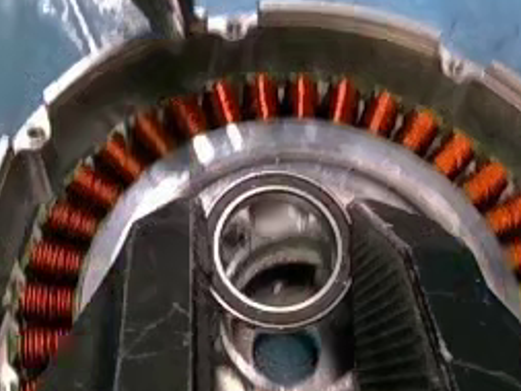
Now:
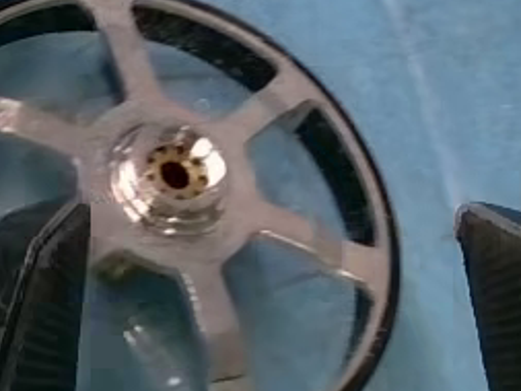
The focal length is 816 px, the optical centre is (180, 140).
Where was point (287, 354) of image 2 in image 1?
out of view
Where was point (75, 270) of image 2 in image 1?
on the gripper
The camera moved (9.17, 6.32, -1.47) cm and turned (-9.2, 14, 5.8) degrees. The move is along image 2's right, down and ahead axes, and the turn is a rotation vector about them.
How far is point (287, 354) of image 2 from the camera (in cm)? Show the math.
In image 1: out of view, so can't triangulate
Estimated depth ≈ 14.7 cm
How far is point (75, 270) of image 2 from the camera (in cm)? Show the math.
In image 1: it moves with the camera, so can't triangulate
Estimated depth ≈ 9.2 cm
